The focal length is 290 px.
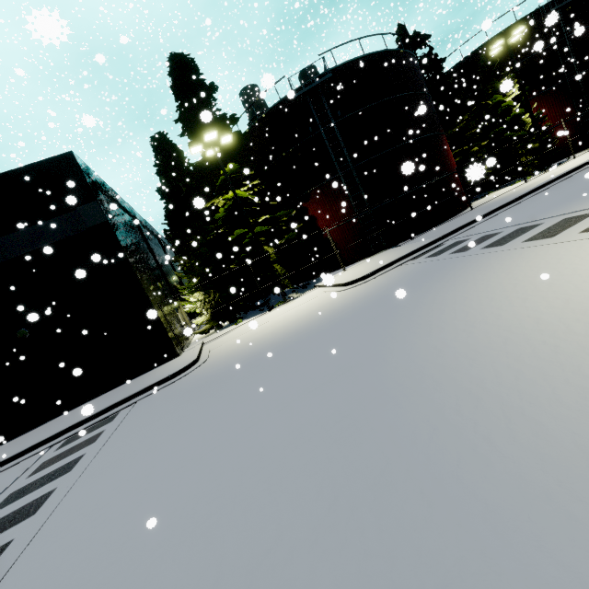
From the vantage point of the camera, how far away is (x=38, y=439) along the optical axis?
10.9 meters

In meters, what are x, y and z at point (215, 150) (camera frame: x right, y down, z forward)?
(-4.38, -8.01, 16.38)

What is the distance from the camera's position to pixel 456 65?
27875 mm

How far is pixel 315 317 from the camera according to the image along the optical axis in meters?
10.9

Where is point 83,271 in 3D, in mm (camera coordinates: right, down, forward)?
(-3617, -386, 5043)

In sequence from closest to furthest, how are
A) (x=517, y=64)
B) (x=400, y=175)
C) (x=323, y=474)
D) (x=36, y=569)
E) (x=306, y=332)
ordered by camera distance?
1. (x=323, y=474)
2. (x=36, y=569)
3. (x=306, y=332)
4. (x=517, y=64)
5. (x=400, y=175)

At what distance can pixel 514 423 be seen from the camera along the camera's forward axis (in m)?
2.83

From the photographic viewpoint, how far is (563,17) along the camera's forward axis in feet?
79.3

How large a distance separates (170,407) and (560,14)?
39209mm

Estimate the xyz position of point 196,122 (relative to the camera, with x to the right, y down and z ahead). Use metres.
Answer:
(-6.11, -10.70, 18.36)

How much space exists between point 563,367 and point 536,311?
1644mm

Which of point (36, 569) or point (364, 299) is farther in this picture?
point (364, 299)

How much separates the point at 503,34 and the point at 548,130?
902 cm

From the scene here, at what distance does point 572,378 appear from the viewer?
3.04 metres

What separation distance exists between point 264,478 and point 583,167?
22627 millimetres

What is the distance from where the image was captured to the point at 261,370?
7855 mm

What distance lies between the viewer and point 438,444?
2.99 m

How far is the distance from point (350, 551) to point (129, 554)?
283 cm

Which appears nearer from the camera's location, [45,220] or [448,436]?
[448,436]

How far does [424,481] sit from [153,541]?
3.22m

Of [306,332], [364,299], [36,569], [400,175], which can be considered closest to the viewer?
[36,569]

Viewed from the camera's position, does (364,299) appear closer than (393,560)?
No

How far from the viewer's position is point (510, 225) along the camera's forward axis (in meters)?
11.1
